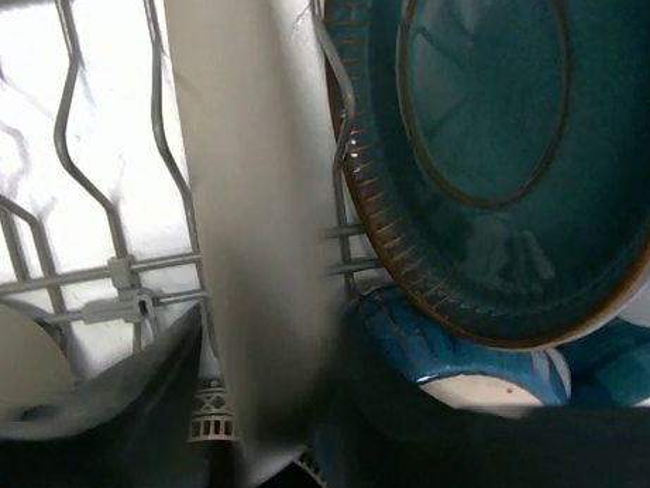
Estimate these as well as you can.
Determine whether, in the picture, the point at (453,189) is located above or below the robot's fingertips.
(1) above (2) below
(1) above
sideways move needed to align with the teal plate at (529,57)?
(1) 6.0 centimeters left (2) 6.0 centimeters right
(2) 6.0 centimeters right
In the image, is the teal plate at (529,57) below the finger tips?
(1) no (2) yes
(1) no
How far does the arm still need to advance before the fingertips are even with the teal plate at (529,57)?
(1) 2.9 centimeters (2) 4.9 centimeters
(1) 2.9 centimeters
